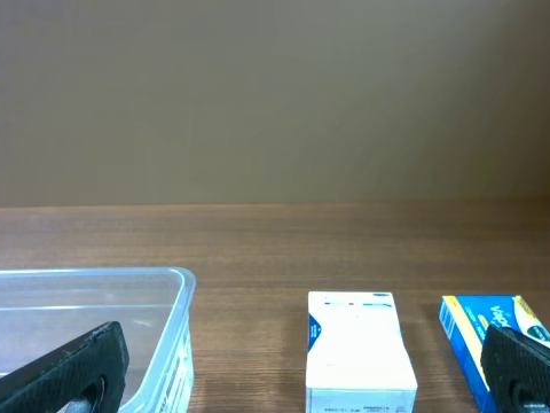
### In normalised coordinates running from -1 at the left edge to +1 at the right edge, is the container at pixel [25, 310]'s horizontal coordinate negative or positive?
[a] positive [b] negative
b

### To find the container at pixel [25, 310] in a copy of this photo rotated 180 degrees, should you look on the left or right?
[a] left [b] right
b

